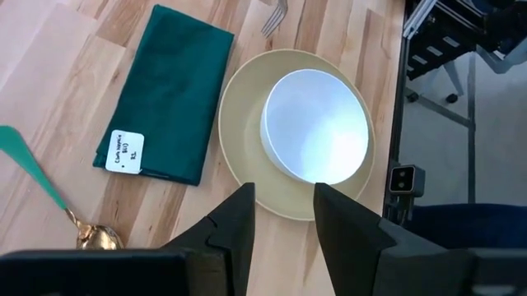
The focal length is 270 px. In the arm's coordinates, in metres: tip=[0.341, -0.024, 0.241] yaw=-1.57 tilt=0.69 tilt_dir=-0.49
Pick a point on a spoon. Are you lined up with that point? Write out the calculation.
Spoon: pixel (35, 170)
Going straight down, the gripper lands at: (202, 211)
Offset right in the picture ≈ -0.182 m
Offset up in the picture ≈ 0.041 m
Picture right, in the arm's axes = (cos(yaw), sin(yaw)) = (cos(-1.57), sin(-1.57)) = (0.001, -1.000)
Picture up, in the arm's axes = (-sin(yaw), cos(yaw)) = (1.000, 0.001)
Move = offset right × picture right + offset up × picture up = -0.182 × (0.001, -1.000) + 0.041 × (1.000, 0.001) = (0.041, 0.182) m
Goal = tip + move = (0.341, -0.024) + (0.041, 0.182) = (0.382, 0.158) m
Length of the move = √(0.041² + 0.182²) = 0.187 m
Lined up (within 0.02 m)? 0.187 ≥ 0.02, so no
